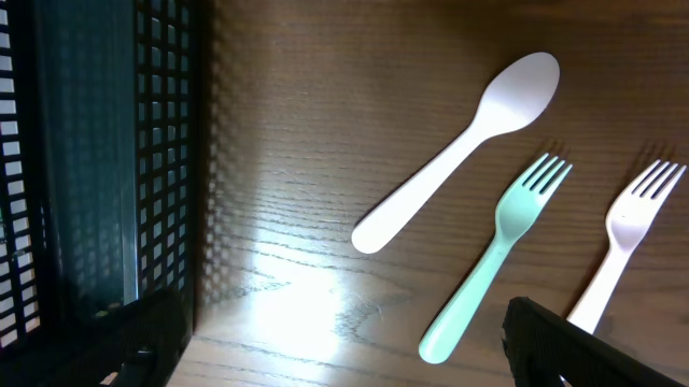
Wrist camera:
Input: To bring the green fork seen at [530, 192] into the middle of the view after focusing on the white plastic fork seen at [640, 200], should I tell the operator to pan right or left?
Output: left
Input: Which way should the white plastic fork seen at [640, 200] slide to reach the farther side edge of the photo, left or right?
Output: left
Input: Panning which way, right or left, would bring the green fork seen at [530, 192] through the centre of the view before it exits?
Output: right
